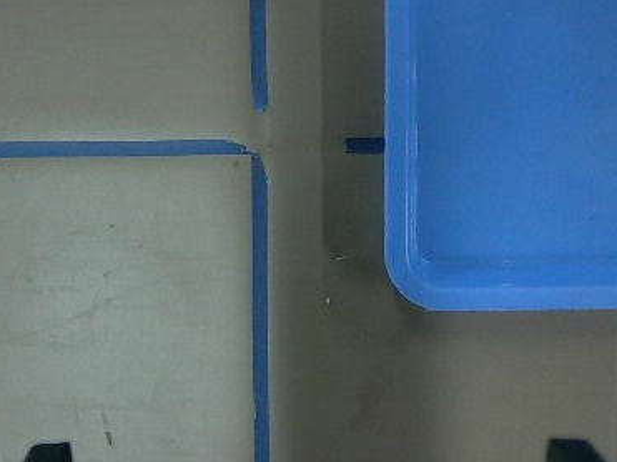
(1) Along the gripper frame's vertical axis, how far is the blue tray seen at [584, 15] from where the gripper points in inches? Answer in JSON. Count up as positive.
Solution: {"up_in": 4.7}
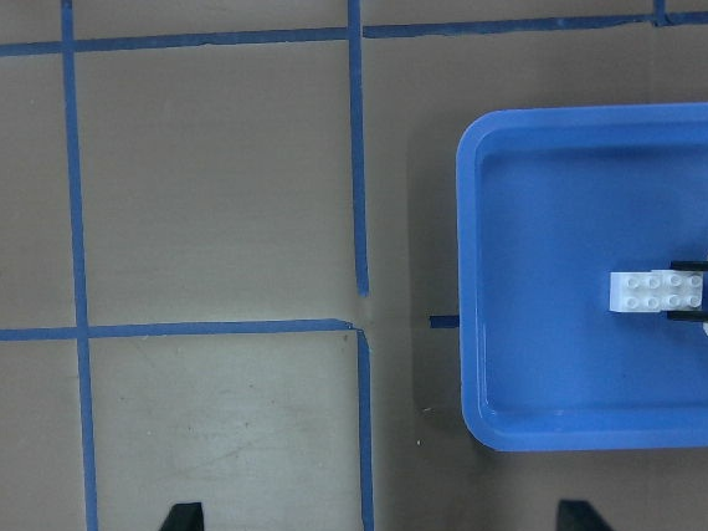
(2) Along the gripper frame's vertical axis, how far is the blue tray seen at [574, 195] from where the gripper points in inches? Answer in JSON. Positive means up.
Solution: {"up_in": 4.2}
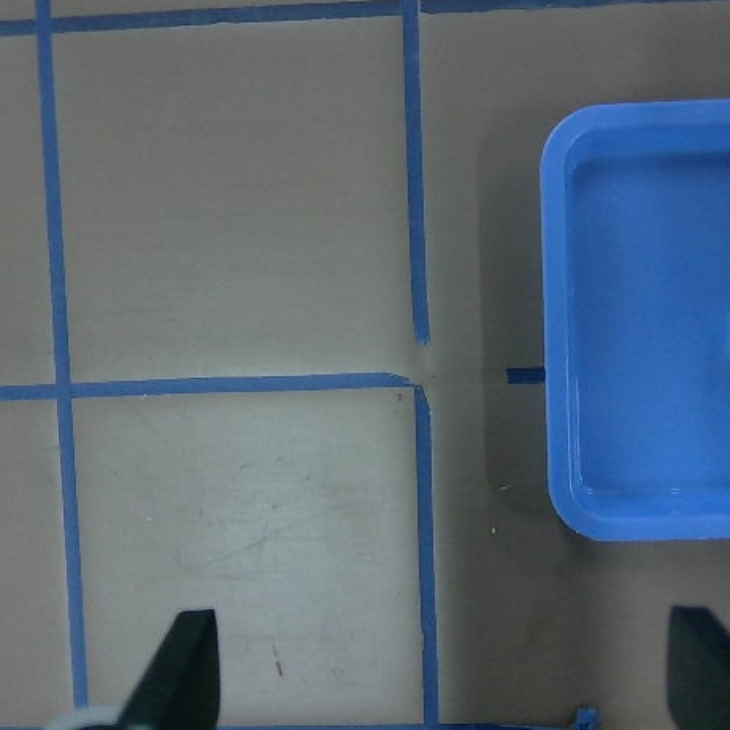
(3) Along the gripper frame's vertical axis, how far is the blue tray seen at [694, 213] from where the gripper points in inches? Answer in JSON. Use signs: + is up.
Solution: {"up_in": 4.3}
